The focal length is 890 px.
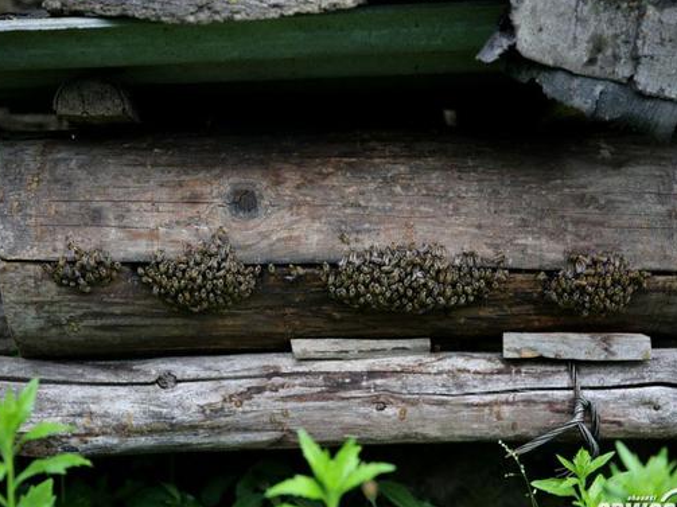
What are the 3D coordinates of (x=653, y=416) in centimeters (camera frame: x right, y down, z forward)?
(106, 55, 297)

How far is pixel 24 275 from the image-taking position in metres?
2.88

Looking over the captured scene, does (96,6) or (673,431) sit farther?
(673,431)

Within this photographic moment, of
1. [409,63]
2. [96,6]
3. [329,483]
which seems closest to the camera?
[329,483]

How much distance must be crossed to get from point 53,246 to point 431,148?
1294 millimetres

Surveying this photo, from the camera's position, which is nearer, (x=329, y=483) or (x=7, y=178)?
(x=329, y=483)

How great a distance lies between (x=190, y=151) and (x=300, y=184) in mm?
397

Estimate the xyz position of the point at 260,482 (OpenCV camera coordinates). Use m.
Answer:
(-0.30, 0.88, 3.41)

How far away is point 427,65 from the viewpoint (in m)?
2.91

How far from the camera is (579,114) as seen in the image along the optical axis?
3030 mm

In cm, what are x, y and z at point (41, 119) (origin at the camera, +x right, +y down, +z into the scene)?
(-166, -75, 499)

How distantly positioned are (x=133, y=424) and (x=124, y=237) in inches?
24.1

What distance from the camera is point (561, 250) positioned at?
115 inches

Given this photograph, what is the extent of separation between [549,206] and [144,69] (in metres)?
1.40

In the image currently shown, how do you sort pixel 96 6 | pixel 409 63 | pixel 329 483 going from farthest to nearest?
pixel 409 63 > pixel 96 6 > pixel 329 483

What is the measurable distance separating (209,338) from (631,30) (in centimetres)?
166

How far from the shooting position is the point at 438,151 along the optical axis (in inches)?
120

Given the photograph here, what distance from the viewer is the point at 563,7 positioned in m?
2.40

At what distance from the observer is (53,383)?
2970 millimetres

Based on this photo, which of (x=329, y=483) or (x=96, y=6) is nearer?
(x=329, y=483)

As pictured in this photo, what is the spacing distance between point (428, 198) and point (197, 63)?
865 millimetres

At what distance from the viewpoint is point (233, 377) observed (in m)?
2.97

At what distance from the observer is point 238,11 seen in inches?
94.5
